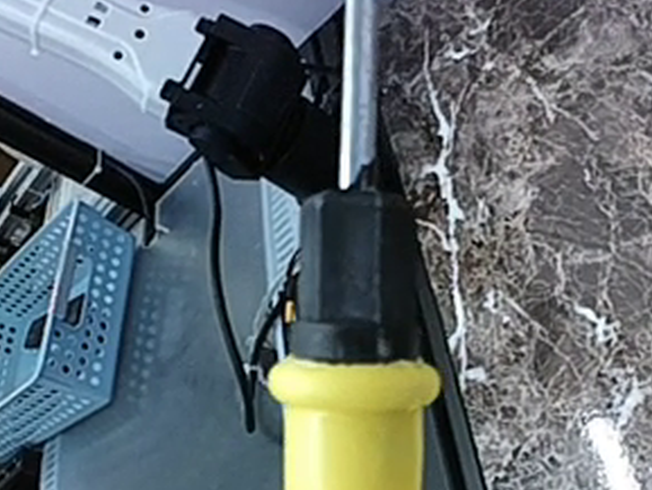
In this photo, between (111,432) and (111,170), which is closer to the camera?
(111,432)

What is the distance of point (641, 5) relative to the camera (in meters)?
0.42

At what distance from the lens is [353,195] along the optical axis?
8.6 cm

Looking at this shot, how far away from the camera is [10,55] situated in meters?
0.67

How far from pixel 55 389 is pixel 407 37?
424mm

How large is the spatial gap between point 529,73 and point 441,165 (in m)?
0.08

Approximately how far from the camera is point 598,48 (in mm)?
433

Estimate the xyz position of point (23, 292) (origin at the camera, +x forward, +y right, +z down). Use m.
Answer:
(0.859, -0.354, 0.050)

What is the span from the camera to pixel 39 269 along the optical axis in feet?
2.73

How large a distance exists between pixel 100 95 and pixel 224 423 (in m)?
0.36

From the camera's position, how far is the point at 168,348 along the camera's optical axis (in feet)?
2.12

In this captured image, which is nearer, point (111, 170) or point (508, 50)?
point (508, 50)

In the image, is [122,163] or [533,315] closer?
[533,315]

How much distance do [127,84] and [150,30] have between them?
36mm

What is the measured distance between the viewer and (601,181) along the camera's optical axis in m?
0.39

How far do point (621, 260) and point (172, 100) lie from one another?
10.58 inches

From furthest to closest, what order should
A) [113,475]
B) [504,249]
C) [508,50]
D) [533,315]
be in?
[113,475] > [508,50] > [504,249] > [533,315]

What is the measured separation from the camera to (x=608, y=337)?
344 millimetres

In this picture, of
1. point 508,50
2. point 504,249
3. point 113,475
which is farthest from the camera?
point 113,475

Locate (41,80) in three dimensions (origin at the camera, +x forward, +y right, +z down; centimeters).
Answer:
(69.4, -26.9, -16.0)

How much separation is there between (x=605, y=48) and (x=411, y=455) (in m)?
0.41

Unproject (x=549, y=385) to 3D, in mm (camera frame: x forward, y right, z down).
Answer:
(356, 107, 66)

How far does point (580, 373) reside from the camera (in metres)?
0.35
